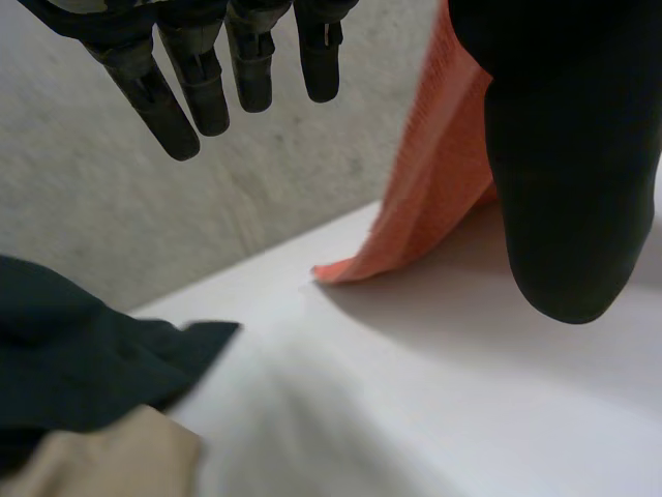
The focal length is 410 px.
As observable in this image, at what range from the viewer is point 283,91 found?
593mm

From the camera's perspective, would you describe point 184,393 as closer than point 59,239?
Yes

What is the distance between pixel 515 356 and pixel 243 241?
44.5 centimetres

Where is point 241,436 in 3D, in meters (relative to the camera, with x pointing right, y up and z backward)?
(-0.055, -0.111, -0.244)

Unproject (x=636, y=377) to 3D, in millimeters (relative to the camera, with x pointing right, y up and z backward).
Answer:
(163, -67, -215)

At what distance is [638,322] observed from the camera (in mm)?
253

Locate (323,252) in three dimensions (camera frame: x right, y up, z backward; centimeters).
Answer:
(-1.2, 0.0, -53.8)

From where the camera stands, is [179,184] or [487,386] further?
[179,184]

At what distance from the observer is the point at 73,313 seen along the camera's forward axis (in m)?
0.30

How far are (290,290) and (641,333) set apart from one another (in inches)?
11.90

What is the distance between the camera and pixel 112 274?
535 millimetres

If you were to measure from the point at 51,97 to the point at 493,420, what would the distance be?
1.796ft

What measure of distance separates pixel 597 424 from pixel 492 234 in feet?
0.77

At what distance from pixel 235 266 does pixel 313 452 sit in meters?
0.41

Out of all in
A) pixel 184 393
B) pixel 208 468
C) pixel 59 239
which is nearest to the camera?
pixel 208 468

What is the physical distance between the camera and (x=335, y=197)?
2.193ft

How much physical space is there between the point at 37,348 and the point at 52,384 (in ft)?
0.11

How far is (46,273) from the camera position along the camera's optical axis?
309 millimetres

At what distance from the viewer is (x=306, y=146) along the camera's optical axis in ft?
2.06

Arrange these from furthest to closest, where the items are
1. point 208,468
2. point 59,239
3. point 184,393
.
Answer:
point 59,239 > point 184,393 > point 208,468

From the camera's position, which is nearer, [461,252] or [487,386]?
[487,386]

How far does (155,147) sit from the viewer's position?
52.8 cm

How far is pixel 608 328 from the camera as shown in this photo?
0.25 meters
